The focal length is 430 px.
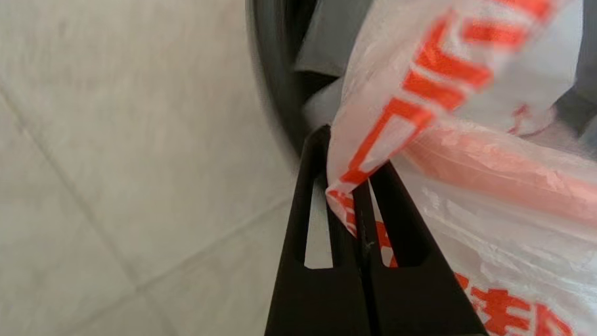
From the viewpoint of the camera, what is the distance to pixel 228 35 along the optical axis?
40.1 cm

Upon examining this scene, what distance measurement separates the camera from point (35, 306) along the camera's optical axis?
41.9 cm

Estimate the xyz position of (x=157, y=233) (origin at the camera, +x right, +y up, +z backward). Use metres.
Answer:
(-0.138, -0.064, -0.423)

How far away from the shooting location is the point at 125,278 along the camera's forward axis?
42.6 centimetres

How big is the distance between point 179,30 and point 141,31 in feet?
0.111

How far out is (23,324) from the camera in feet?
1.379

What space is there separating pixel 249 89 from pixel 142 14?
4.59 inches

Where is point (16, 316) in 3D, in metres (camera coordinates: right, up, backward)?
(-0.273, -0.144, -0.418)

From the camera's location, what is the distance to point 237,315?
1.463ft

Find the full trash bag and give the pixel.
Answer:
(476, 47)

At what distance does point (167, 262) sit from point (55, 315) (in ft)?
0.391

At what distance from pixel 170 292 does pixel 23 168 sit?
181mm

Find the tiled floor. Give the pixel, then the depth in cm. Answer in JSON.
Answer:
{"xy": [48, 145], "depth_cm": 39.7}

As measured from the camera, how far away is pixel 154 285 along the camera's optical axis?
0.430 metres

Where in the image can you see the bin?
[272,47]

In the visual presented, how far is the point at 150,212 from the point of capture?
1.375 ft

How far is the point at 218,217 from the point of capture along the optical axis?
42.8cm
